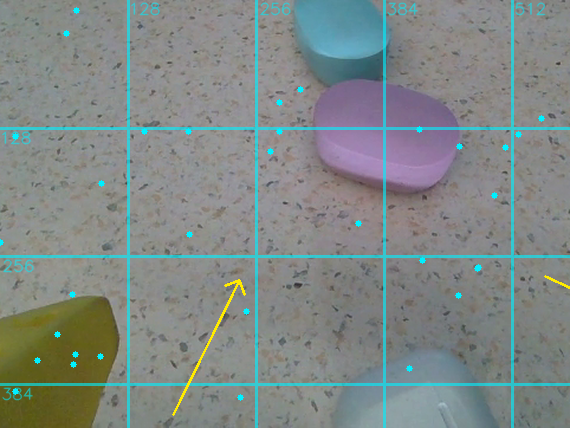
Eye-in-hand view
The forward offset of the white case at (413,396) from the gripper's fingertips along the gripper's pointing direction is 27 mm.
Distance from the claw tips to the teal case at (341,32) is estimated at 152 mm.
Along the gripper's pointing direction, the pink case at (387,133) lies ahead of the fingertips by 96 mm.
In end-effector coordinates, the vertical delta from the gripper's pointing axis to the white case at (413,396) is 61 mm down.
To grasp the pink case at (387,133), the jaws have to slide right.
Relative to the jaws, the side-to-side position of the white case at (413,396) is 23 mm to the right.
